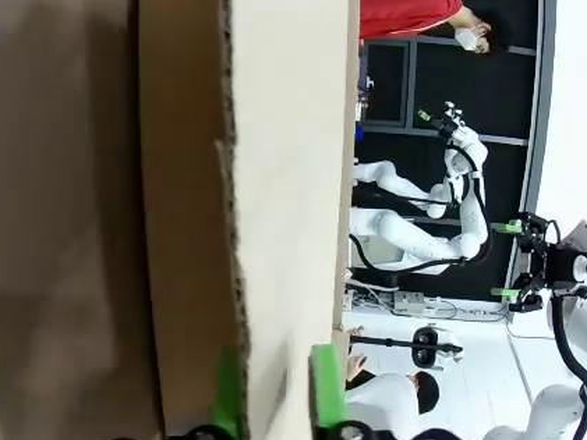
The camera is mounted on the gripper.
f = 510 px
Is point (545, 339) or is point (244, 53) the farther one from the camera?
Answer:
point (545, 339)
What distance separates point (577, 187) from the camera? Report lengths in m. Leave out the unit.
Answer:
4.29
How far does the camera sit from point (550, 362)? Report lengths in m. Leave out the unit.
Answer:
4.29
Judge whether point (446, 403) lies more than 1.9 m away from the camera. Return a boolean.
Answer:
True
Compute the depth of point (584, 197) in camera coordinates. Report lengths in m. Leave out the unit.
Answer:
4.30
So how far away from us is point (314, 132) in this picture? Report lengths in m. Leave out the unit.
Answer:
0.17
